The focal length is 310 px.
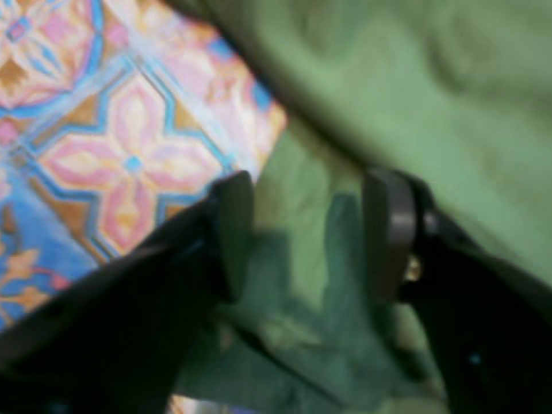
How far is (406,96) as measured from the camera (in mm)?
158

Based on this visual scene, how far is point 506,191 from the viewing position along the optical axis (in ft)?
0.494

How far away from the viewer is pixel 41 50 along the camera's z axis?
17.1cm

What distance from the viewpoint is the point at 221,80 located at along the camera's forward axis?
164mm

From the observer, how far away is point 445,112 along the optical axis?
156 millimetres

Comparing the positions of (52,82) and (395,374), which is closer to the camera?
(395,374)

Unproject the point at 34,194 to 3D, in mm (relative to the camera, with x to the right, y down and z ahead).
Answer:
(-115, -6, 166)

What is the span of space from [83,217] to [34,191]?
27 mm

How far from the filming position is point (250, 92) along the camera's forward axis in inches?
6.44

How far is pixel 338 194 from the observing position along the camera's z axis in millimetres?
159

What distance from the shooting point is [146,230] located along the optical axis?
0.527 feet

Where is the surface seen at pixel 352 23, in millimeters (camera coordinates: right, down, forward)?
(41, -97, 161)

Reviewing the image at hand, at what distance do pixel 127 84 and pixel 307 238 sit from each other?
0.387 ft

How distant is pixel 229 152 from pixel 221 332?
0.281 ft

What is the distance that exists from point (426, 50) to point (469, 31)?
1.04 inches

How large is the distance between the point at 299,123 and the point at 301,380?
0.127m

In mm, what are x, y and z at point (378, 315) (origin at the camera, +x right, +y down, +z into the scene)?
(51, 54, 148)

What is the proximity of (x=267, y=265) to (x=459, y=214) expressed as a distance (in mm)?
102

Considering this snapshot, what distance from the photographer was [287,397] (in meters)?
0.145
